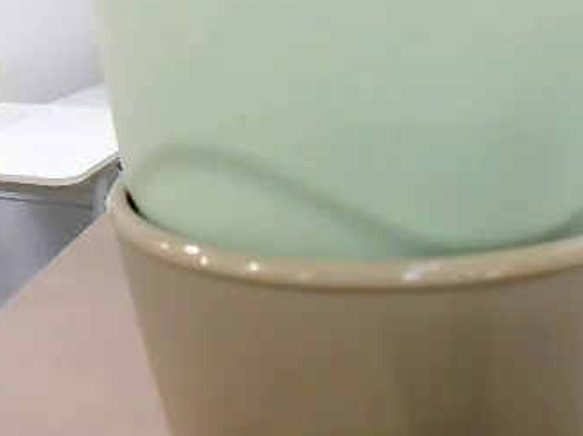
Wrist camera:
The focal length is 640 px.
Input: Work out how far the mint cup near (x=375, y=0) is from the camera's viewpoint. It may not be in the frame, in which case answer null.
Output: 5.6 centimeters
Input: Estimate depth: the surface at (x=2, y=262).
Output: 221.9 centimeters
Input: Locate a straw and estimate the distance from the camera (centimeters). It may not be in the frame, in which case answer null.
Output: null
